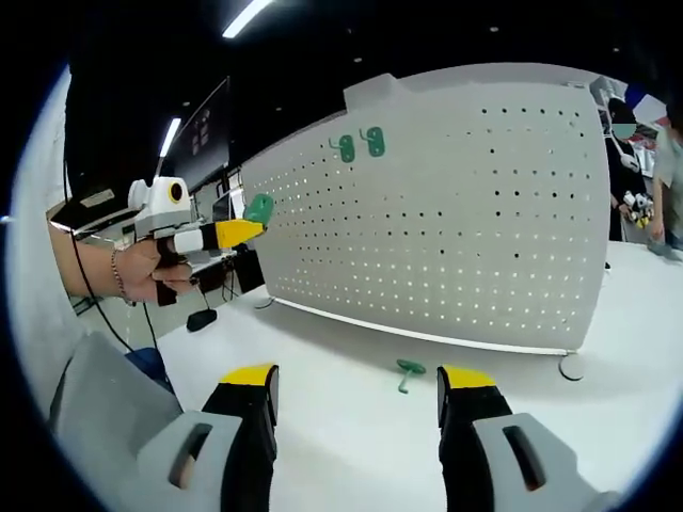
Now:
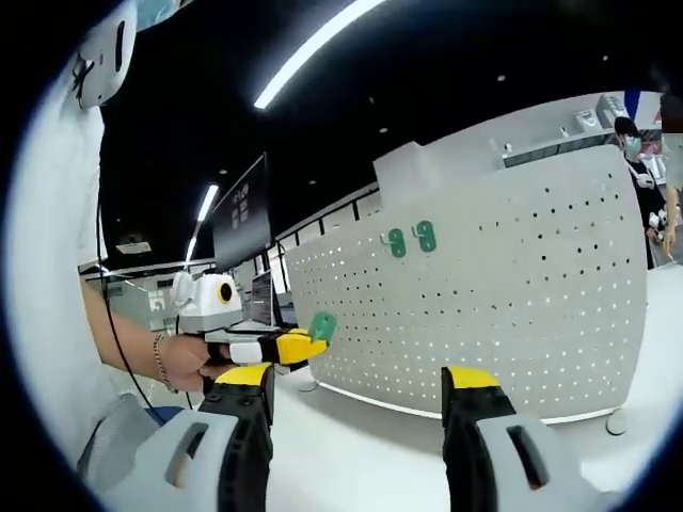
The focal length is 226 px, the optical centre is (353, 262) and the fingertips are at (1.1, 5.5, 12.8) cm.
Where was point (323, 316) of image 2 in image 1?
[261, 199]
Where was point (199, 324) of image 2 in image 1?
[149, 225]
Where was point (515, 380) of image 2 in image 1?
[463, 295]
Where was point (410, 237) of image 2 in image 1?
[358, 140]
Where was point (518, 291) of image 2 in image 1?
[468, 201]
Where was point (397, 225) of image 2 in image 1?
[348, 132]
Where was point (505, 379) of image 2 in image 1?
[452, 292]
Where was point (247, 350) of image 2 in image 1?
[189, 239]
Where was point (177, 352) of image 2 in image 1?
[132, 259]
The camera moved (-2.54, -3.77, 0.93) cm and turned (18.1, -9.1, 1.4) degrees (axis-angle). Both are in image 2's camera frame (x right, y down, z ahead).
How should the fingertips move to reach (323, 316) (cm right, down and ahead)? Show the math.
Match in image 1: (261, 199)
Lens distortion: too large to triangulate
Depth by eye ≈ 22.0 cm
Right of the camera ≈ -3.0 cm
Down from the camera ≈ 5.5 cm
Offset = (right, down, depth) - fingertips = (-3.0, 5.5, 22.0) - (1.1, 5.5, 12.8) = (-4.1, 0.0, 9.2) cm
If I closed now, would that point be between the fingertips? no
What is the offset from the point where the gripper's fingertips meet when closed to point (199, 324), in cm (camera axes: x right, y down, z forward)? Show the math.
Match in image 1: (149, 225)
Lens distortion: too large to triangulate
Depth by eye ≈ 19.7 cm
Right of the camera ≈ -16.8 cm
Down from the camera ≈ 6.8 cm
Offset = (right, down, depth) - fingertips = (-16.8, 6.8, 19.7) - (1.1, 5.5, 12.8) = (-17.9, 1.3, 6.9) cm
If I closed now, would that point be between the fingertips? no
